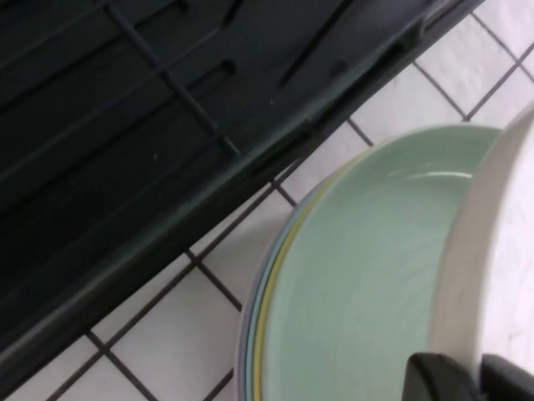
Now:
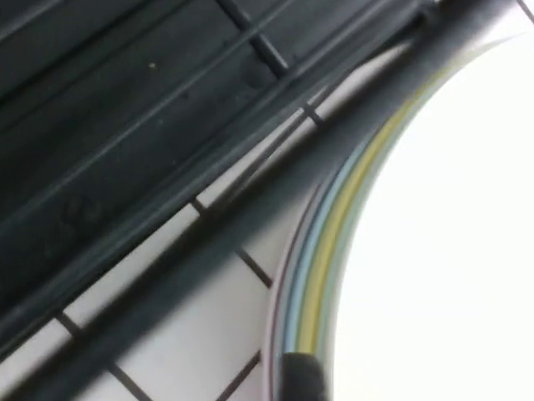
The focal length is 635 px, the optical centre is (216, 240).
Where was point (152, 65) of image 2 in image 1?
[155, 156]
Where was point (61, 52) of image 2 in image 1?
[90, 150]
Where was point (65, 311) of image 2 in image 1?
[92, 330]
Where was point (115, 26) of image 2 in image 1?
[129, 130]
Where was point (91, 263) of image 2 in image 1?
[110, 296]
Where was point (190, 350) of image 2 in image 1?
[183, 361]
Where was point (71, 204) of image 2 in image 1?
[96, 255]
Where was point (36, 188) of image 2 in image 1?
[72, 244]
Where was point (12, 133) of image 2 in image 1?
[56, 206]
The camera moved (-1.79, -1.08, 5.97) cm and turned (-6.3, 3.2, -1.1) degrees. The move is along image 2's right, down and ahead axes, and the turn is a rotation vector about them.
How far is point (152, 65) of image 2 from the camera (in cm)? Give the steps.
In image 1: (155, 156)
Lens distortion: small
Corrected for the turn = (155, 156) rotated by (6.3, -3.2, 1.1) degrees = (120, 81)
Parallax in x = 120 − 152 = -32 px
Pixels from centre = 120 − 216 = -96 px
Depth = (focal length × move right − pixels from centre × move ahead) / parallax = (635 × (-1.79) − (-96) × 5.97) / (-32) = (-1136.65 − (-573.12)) / (-32) = -563.53 / (-32) = 17.6 cm
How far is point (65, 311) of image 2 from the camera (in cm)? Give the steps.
In image 1: (92, 330)
Lens distortion: small
Corrected for the turn = (92, 330) rotated by (6.3, -3.2, 1.1) degrees = (55, 258)
Parallax in y = 258 − 311 = -53 px
Pixels from centre = 258 − 240 = 18 px
Depth = (focal length × move down − pixels from centre × move ahead) / parallax = (635 × (-1.08) − 18 × 5.97) / (-53) = (-685.8 − 107.46) / (-53) = -793.26 / (-53) = 15.0 cm
